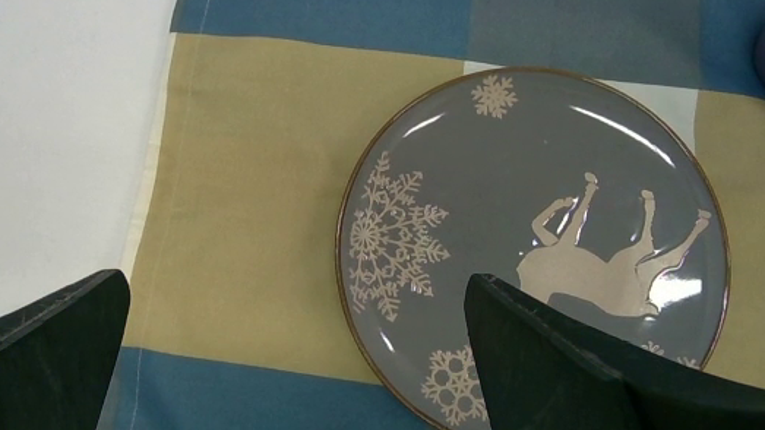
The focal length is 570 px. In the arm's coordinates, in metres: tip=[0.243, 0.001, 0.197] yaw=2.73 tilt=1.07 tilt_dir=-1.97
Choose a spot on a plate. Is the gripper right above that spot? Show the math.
Plate: at (536, 233)
Spot straight below the gripper: (317, 308)
Offset right in the picture: about 0.125 m
Offset up in the picture: about 0.041 m
Picture right, in the arm's axes = (cos(yaw), sin(yaw)) = (cos(2.73), sin(2.73)) = (-0.916, 0.400)
Picture up, in the arm's axes = (-sin(yaw), cos(yaw)) = (-0.400, -0.916)
Move = offset right * picture right + offset up * picture up = 0.125 * (-0.916, 0.400) + 0.041 * (-0.400, -0.916) = (-0.131, 0.012) m
Target = tip + move = (0.243, 0.001) + (-0.131, 0.012) = (0.112, 0.013) m
Length of the move = sqrt((-0.131)^2 + 0.012^2) = 0.132 m
Lined up (within 0.02 m)? 0.132 >= 0.02, so no
